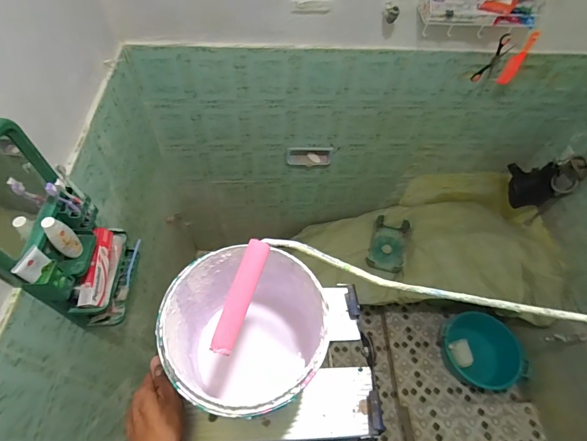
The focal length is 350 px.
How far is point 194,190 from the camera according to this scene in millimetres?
1982

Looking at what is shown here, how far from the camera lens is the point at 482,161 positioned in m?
2.089

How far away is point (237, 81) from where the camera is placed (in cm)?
143.1

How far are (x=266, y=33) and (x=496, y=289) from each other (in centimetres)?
176.9

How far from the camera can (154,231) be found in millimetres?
1629

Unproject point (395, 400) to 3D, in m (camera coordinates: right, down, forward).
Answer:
(0.623, 1.097, 2.158)

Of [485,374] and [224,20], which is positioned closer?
[224,20]

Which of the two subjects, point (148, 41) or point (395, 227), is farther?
point (395, 227)

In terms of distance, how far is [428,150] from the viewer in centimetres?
191.9

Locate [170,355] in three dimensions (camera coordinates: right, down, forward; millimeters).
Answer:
(-116, 128, 334)

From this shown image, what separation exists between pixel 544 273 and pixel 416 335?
2.646 feet

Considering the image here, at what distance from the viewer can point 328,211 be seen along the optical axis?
235.4cm

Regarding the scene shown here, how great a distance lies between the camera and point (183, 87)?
1.440 m

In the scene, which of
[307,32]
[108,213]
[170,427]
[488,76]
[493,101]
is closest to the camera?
[170,427]

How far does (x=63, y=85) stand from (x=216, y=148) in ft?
2.830

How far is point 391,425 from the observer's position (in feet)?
6.884

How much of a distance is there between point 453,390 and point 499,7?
196.6 cm

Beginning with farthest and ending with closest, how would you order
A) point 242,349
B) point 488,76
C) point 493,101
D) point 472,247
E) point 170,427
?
point 472,247 > point 493,101 > point 488,76 > point 242,349 > point 170,427

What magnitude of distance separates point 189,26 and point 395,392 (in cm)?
220.9

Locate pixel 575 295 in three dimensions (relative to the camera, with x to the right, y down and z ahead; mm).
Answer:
(1396, 370, 1747)

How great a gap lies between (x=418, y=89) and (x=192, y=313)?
149.4 centimetres

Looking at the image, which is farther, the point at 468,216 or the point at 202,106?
the point at 468,216

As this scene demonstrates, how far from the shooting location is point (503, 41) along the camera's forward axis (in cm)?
128.3
